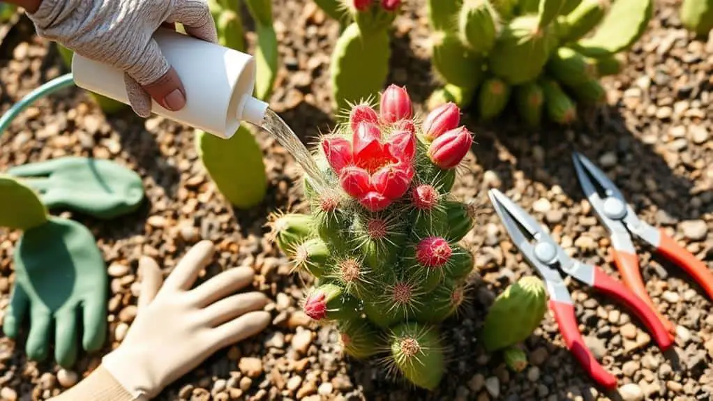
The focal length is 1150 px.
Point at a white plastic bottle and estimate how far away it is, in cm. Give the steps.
Pixel: (200, 81)
Endpoints: (72, 63), (266, 103)
Span in the image = √((266 - 72)² + (103 - 63)²) = 198 px
Physical span ≈ 14.3 cm
Depth = focal length × physical span / span in the image = 1150 × 14.3 / 198 = 83.1 cm
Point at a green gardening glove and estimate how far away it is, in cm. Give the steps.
Pixel: (84, 186)
Endpoints: (7, 171), (142, 196)
Span in the image = √((142 - 7)² + (196 - 171)²) = 137 px
Physical span ≈ 13.3 cm
Depth = focal length × physical span / span in the image = 1150 × 13.3 / 137 = 111.6 cm
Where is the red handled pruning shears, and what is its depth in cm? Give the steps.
Pixel: (557, 288)
Endpoints: (489, 191), (663, 350)
Span in the image = √((663 - 489)² + (350 - 191)²) = 236 px
Physical span ≈ 20.6 cm
Depth = focal length × physical span / span in the image = 1150 × 20.6 / 236 = 100.4 cm
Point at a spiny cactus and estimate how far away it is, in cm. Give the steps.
Pixel: (386, 232)
Endpoints: (388, 87), (390, 365)
Span in the image = √((390 - 388)² + (365 - 87)²) = 278 px
Physical span ≈ 21.2 cm
Depth = focal length × physical span / span in the image = 1150 × 21.2 / 278 = 87.7 cm
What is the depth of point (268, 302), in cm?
103.8
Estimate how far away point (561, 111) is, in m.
1.077
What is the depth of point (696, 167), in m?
1.090
